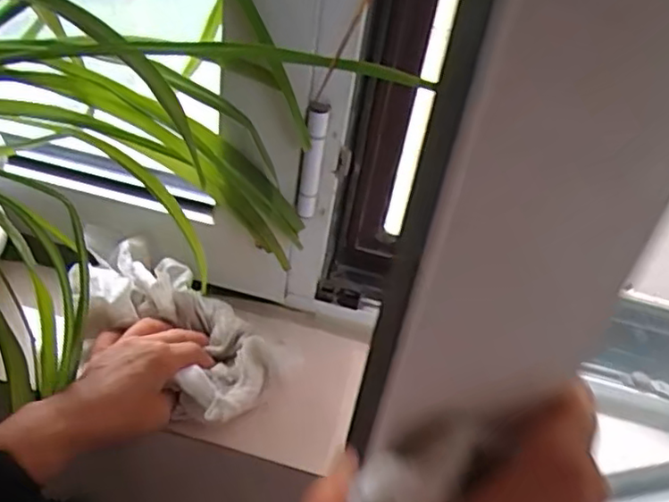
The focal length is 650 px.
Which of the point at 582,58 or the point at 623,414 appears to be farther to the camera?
the point at 623,414

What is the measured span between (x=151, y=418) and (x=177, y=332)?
3.10 inches

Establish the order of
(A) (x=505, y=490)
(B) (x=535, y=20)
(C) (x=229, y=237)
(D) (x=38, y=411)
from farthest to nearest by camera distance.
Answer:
(C) (x=229, y=237) > (D) (x=38, y=411) > (A) (x=505, y=490) > (B) (x=535, y=20)

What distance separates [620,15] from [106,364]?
15.94 inches

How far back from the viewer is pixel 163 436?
480mm

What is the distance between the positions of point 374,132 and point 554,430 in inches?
14.22

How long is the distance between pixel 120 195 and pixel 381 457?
43.6cm

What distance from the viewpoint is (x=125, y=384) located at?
0.434 metres

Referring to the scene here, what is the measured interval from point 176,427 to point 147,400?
0.069 metres

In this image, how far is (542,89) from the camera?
5.36 inches

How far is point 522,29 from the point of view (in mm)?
124

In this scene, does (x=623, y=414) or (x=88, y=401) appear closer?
(x=88, y=401)

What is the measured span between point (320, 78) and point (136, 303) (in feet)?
0.781

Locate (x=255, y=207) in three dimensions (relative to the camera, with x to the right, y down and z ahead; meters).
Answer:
(-0.062, -0.034, 0.503)

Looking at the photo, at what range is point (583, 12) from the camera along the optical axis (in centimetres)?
12.7

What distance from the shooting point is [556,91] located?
0.456 feet

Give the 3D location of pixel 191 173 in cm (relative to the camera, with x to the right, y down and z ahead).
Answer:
(-11.0, -5.9, 49.8)

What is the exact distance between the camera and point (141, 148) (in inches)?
18.95

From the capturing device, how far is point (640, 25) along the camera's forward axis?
135mm

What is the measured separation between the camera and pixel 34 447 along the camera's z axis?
0.392 meters

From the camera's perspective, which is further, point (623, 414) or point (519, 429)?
point (623, 414)

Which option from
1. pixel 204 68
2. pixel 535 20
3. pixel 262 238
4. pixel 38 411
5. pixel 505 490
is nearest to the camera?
pixel 535 20

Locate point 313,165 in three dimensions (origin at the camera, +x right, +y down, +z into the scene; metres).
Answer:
(-0.016, -0.064, 0.486)
